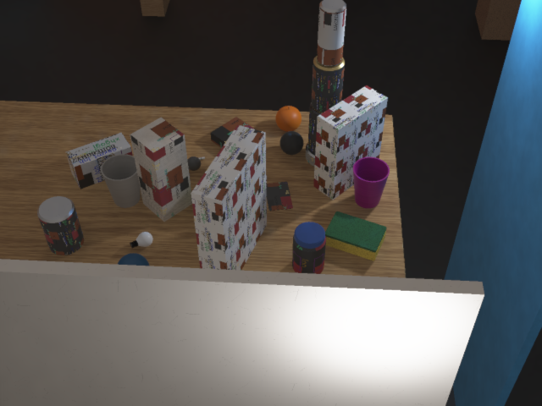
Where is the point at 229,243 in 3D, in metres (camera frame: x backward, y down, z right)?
(-1.344, 0.076, -0.079)

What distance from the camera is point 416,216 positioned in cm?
257.4

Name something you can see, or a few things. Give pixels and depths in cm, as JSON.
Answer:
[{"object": "can", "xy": [331, 32], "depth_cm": 142.5}, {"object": "box", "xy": [162, 168], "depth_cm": 146.4}]

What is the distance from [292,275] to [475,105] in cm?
233.3

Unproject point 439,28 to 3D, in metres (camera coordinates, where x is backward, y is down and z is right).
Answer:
(-3.415, -0.835, 0.806)

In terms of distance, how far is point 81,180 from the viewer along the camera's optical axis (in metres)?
1.621

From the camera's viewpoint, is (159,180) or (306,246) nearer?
(306,246)

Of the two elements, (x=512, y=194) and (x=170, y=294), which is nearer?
(x=170, y=294)

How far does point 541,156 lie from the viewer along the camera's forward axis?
4.591 feet

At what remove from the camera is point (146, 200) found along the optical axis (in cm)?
157.6

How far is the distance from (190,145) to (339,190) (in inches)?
15.28

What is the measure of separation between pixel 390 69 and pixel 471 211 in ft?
4.479

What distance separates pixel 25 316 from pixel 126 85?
7.459ft

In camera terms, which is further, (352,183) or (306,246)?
(352,183)

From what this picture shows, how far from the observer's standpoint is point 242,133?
1.364m

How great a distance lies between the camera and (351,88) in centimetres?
309.4

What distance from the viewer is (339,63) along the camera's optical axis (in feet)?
4.908

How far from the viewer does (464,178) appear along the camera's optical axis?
2705 millimetres
